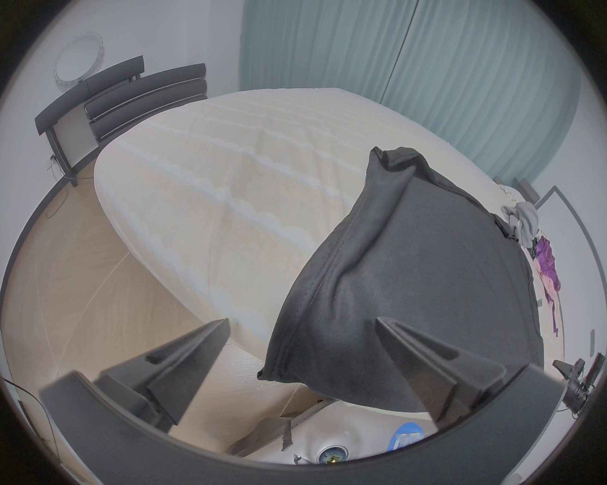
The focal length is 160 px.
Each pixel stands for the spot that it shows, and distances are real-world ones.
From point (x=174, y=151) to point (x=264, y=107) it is 258 mm.
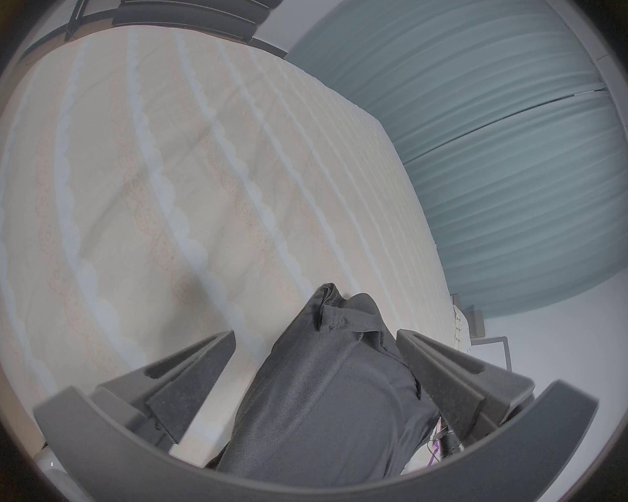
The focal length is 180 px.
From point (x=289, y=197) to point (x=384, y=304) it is 240 mm.
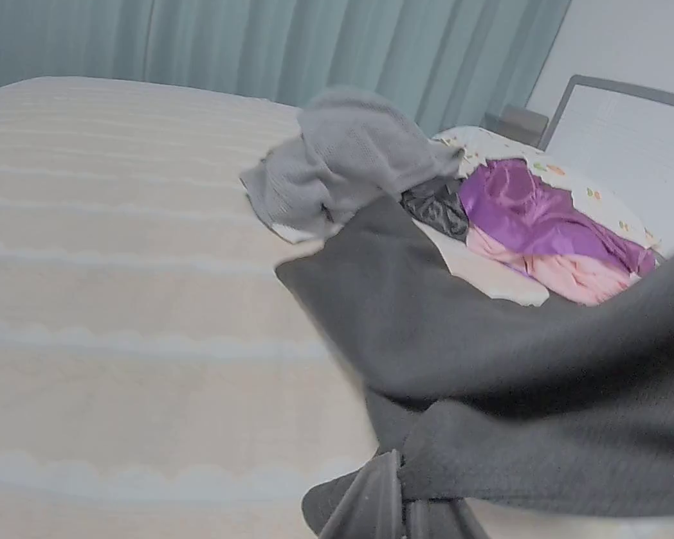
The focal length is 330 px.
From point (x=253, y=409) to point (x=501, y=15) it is 1725 mm.
